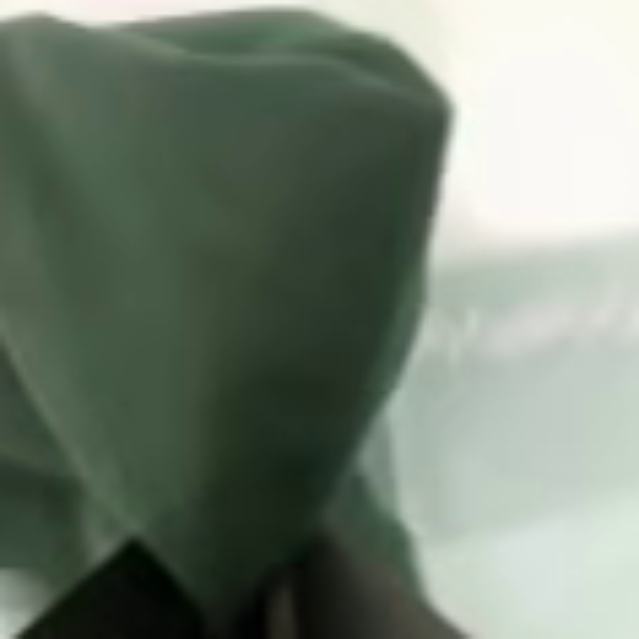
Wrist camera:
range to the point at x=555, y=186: 30 centimetres
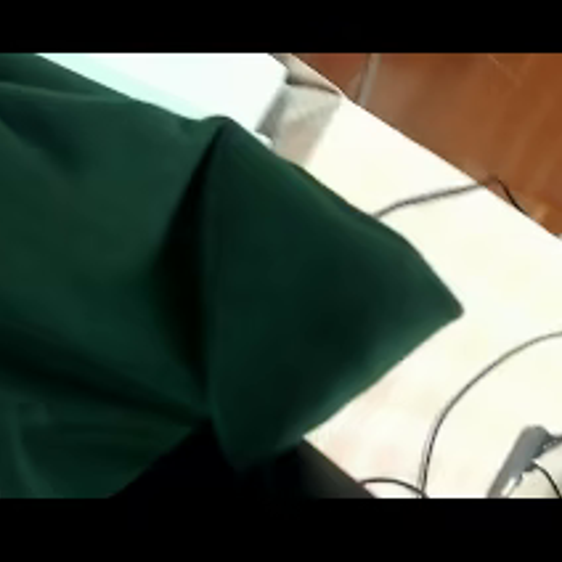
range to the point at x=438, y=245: 53 centimetres
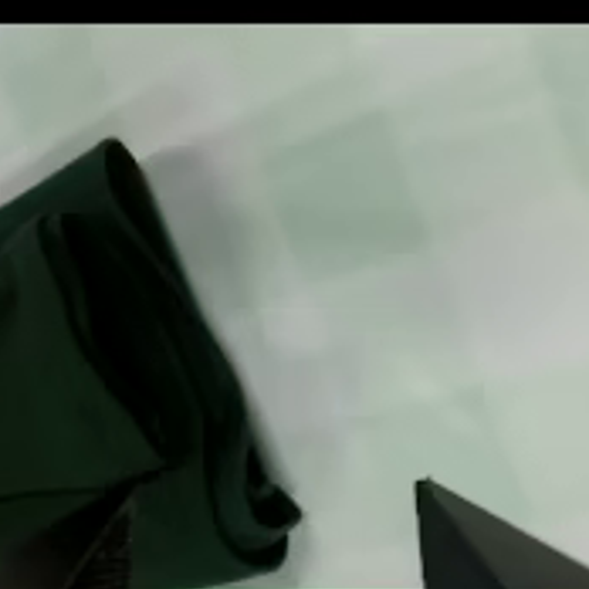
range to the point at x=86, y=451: 24 centimetres
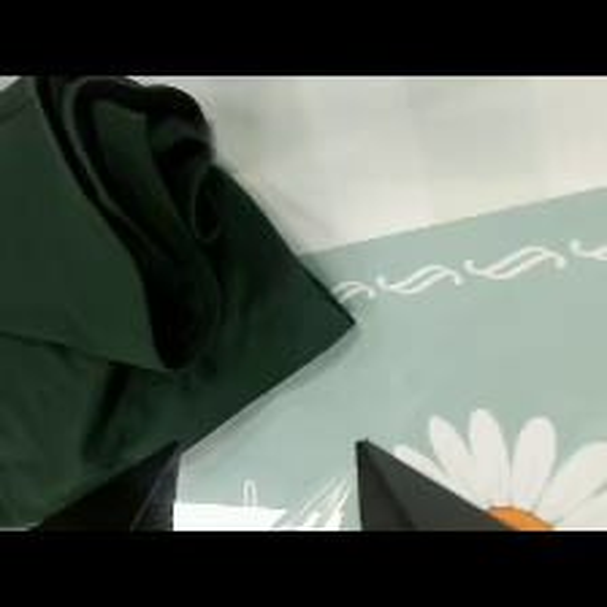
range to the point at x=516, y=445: 24 centimetres
